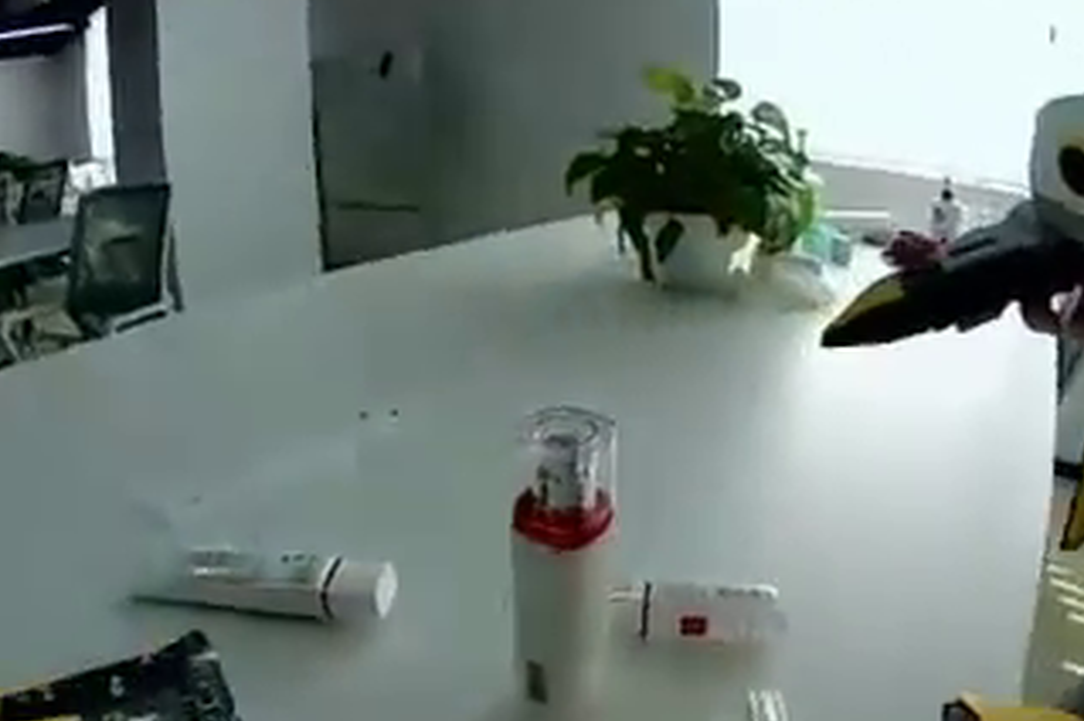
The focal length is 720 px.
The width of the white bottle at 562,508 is 4.4 centimetres.
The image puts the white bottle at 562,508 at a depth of 30.7 centimetres.
